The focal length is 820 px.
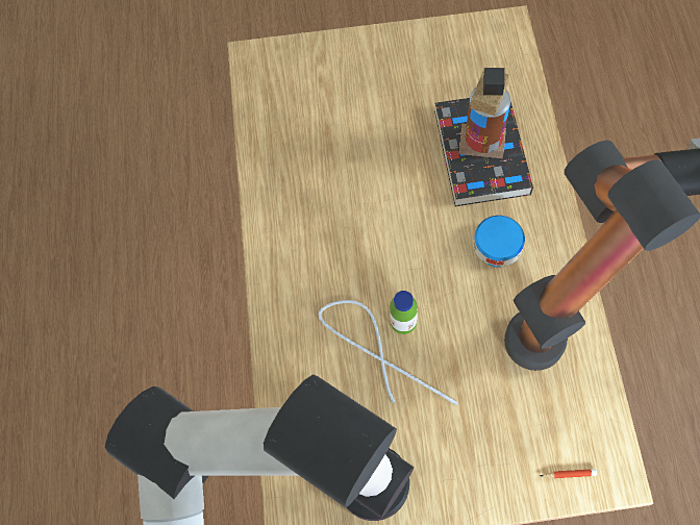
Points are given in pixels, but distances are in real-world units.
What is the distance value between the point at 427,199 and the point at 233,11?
1.568 metres

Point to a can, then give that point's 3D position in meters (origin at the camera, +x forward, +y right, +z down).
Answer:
[486, 126], at (1.322, 0.223, -0.222)

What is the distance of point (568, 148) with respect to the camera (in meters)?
2.457

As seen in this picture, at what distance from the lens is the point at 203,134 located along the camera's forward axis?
8.372ft

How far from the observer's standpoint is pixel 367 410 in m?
0.740

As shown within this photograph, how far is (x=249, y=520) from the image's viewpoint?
6.881ft

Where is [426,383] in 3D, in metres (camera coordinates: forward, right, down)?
(1.307, 0.123, 0.195)

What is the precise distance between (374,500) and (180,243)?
1.450m

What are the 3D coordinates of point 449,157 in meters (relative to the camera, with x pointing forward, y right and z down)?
(1.436, 0.176, -0.185)

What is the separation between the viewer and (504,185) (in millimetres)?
1408

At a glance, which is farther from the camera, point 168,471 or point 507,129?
point 507,129

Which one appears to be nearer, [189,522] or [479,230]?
[189,522]

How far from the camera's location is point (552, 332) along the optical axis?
114.4 centimetres

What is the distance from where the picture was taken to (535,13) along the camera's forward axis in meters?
2.659

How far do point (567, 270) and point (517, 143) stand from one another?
1.356ft

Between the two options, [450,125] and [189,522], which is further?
[450,125]

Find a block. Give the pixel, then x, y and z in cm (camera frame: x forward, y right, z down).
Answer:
(494,81), at (124.8, 22.2, -27.9)

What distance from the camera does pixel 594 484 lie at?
48.55 inches

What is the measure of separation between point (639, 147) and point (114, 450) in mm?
2029
